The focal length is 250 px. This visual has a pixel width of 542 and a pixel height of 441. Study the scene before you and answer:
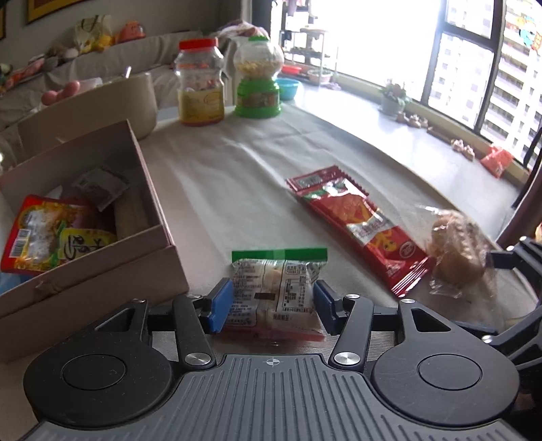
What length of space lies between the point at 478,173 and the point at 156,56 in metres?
2.779

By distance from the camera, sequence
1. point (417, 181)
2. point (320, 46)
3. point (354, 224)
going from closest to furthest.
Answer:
point (354, 224) < point (417, 181) < point (320, 46)

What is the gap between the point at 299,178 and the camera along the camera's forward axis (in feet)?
0.906

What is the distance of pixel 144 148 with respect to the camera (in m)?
0.326

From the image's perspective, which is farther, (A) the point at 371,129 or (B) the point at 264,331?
(A) the point at 371,129

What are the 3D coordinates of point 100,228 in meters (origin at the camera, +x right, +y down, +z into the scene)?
(-0.146, 0.003, 0.181)

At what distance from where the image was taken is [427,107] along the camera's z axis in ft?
6.861

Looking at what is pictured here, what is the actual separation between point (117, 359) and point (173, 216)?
0.190 metres

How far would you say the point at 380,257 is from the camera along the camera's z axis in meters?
0.193

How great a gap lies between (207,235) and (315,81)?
336.2 centimetres

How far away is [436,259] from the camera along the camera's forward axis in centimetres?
18.1

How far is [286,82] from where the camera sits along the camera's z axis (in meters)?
2.416

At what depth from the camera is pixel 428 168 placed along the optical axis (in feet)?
4.903

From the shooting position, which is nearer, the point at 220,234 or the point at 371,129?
the point at 220,234

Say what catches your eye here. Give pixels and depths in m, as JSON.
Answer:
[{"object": "tablecloth", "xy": [237, 176], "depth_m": 0.281}, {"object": "pink box", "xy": [102, 237], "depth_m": 0.176}, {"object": "green-edged snack packet", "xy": [276, 288], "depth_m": 0.133}, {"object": "wrapped bread", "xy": [457, 253], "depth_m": 0.164}]

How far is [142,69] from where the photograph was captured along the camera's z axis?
1.475 m

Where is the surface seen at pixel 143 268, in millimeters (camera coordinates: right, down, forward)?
(-77, 26, 137)

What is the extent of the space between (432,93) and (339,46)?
133.0 centimetres
